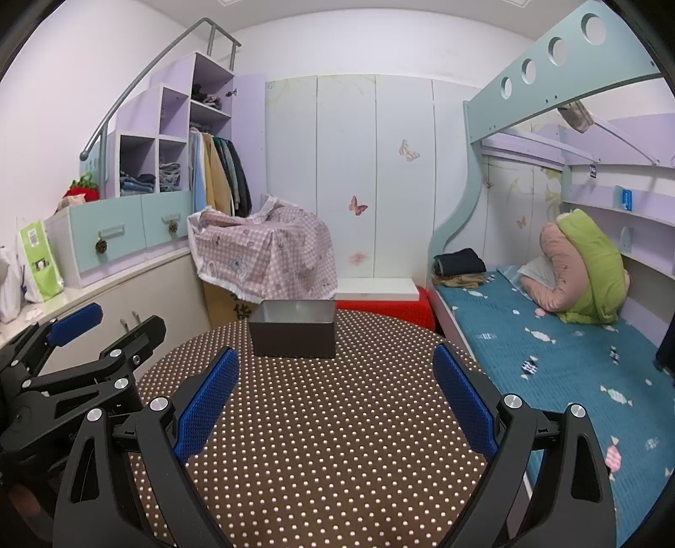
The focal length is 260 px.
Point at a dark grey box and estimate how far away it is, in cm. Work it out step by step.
Location: (284, 328)
Edges: (249, 329), (334, 329)
Span in pixels = 334 - 249 = 85 px
Physical span ≈ 14.2 cm
Distance = focal length × physical span / span in pixels = 260 × 14.2 / 85 = 43.4 cm
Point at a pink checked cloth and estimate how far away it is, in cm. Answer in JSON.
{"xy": [275, 253], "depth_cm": 106.4}
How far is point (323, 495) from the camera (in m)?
0.189
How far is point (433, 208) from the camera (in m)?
1.641
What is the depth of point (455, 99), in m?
1.343
